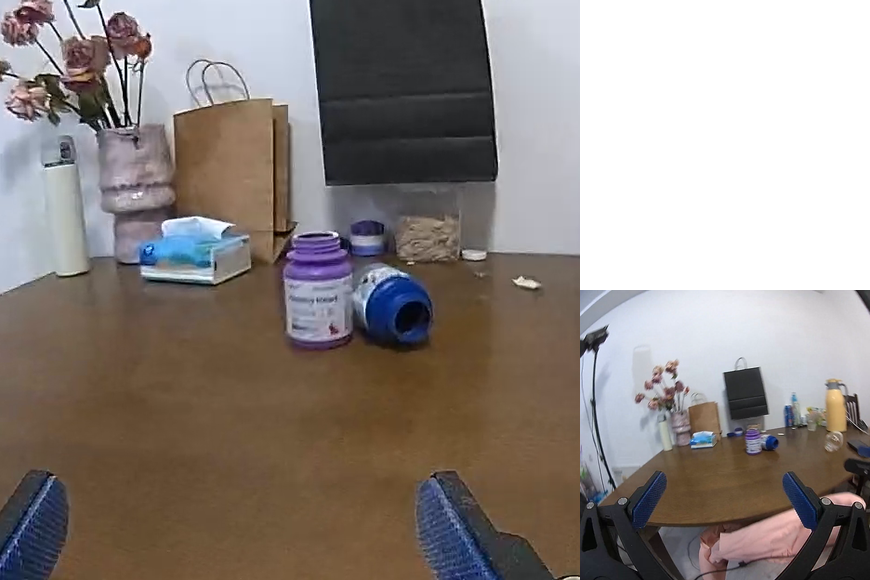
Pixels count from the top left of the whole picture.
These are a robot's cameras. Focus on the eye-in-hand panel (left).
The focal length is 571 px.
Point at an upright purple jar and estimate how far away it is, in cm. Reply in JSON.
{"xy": [319, 291], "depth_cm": 49.9}
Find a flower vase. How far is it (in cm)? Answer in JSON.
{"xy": [138, 193], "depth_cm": 92.3}
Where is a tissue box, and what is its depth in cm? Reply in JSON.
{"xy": [195, 249], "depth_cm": 77.0}
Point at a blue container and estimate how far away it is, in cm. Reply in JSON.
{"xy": [396, 303], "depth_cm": 47.4}
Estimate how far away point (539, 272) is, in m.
0.72
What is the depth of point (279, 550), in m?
0.26
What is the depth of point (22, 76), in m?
1.05
